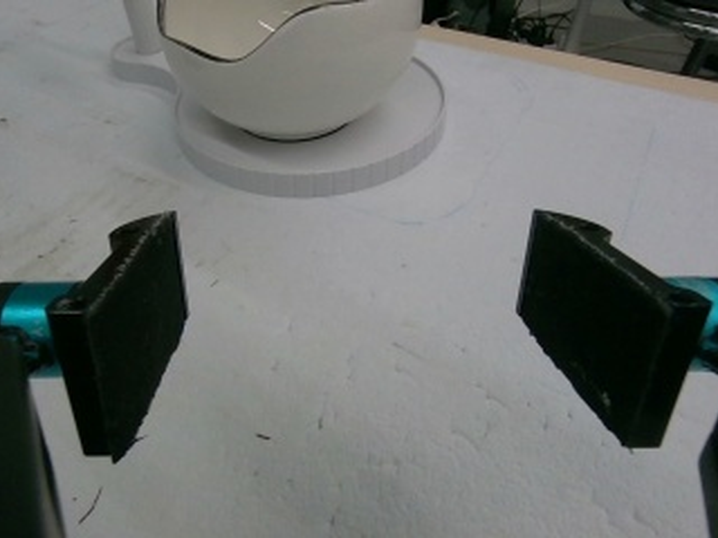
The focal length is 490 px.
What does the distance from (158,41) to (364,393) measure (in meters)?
0.307

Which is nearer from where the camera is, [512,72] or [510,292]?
[510,292]

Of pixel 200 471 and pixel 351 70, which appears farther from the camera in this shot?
pixel 351 70

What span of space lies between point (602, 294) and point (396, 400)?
105 mm

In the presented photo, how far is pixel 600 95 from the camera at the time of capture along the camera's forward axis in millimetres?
330

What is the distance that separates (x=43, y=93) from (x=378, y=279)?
292mm

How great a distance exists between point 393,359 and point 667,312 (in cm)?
12.3

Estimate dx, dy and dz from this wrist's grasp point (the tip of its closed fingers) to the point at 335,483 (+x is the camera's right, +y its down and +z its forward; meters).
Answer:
(-0.006, 0.063, 0.044)

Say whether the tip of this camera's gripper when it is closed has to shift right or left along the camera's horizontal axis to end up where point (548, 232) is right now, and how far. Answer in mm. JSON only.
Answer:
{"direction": "right", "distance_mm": 39}

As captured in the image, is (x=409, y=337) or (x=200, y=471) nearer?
(x=200, y=471)

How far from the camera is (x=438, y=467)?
0.162m

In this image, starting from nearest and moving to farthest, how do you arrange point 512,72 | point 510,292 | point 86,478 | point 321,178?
point 86,478, point 510,292, point 321,178, point 512,72

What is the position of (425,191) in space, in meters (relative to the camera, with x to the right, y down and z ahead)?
(0.034, -0.040, 0.259)

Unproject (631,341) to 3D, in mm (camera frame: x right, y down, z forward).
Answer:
(43, 11, 81)

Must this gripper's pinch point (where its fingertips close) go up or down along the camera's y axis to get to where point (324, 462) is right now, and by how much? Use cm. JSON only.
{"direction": "down", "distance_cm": 5.8}

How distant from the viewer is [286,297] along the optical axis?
0.209m

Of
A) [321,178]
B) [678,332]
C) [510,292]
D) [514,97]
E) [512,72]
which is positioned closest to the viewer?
[678,332]

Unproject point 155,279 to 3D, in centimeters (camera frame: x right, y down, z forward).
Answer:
(-3.9, 0.2, 9.1)

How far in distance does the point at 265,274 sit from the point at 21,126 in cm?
21.9

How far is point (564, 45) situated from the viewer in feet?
5.444

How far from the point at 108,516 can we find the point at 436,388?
11.8 cm

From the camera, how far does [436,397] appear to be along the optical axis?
179mm

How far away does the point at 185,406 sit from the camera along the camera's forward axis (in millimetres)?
172

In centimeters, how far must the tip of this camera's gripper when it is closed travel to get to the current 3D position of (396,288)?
10.3

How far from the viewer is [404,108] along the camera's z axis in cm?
29.0

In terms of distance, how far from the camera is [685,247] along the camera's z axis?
0.236 m

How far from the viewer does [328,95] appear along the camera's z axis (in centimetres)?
22.2
